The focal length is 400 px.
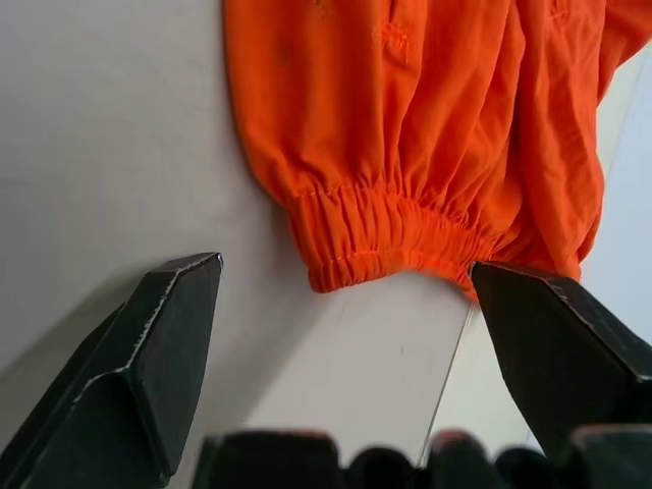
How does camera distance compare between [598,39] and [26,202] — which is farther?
[598,39]

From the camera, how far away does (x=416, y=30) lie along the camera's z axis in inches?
4.31

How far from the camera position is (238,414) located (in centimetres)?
12.0

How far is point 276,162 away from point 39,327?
6.1 cm

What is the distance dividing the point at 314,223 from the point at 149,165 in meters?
0.04

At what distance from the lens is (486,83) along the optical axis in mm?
133

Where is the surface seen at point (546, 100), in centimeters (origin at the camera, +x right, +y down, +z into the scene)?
(9.7, -6.2, 17.1)

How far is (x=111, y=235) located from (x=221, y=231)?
2.7 centimetres

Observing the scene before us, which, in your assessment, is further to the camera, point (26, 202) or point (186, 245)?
point (186, 245)

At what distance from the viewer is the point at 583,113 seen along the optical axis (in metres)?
0.18

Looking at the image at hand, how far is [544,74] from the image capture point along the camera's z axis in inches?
6.46

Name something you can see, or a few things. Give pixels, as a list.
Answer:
- elastic band [392,239]

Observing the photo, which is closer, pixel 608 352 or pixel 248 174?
pixel 608 352

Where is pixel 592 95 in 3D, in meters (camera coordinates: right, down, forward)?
(0.129, -0.070, 0.188)

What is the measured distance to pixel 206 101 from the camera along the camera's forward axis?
0.308ft

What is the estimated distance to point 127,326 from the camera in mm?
63

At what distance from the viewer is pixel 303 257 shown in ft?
0.35
